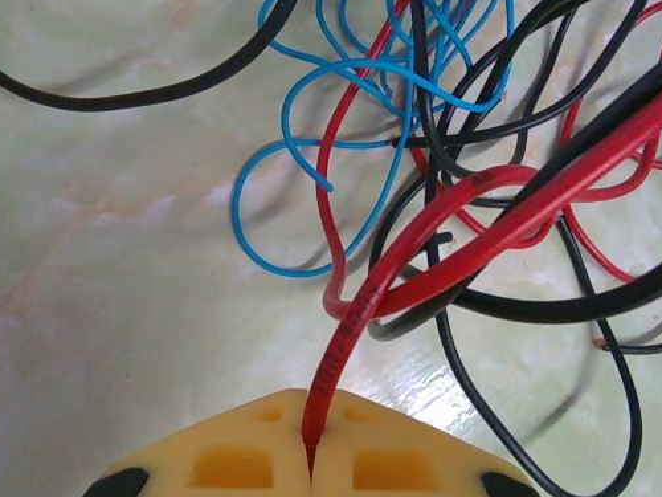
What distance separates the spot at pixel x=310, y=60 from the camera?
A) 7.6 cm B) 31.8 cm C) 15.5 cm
C
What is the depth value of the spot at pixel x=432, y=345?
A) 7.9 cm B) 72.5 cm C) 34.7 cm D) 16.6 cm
D
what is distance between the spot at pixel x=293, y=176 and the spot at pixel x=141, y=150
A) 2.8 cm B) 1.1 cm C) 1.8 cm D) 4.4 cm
D
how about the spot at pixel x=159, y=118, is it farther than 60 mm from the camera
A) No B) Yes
B
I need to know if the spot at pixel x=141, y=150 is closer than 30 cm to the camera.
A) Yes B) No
A
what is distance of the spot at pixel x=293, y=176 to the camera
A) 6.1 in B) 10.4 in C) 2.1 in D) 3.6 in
A
